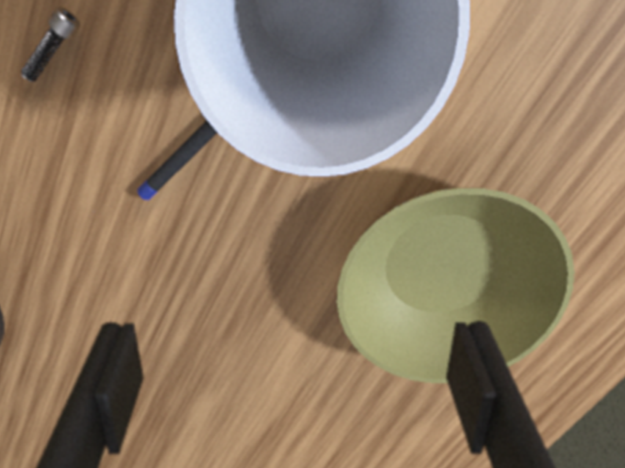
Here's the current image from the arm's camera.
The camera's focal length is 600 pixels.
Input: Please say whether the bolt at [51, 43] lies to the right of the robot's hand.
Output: No
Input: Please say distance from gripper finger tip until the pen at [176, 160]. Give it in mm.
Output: Approximately 192mm
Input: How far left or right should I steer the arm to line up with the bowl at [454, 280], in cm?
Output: Right 9.2cm
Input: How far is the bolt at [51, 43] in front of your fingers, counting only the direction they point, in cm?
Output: Approximately 18.1cm
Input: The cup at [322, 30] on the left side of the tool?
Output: No
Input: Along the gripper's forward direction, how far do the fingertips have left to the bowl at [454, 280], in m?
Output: Approximately 0.182m
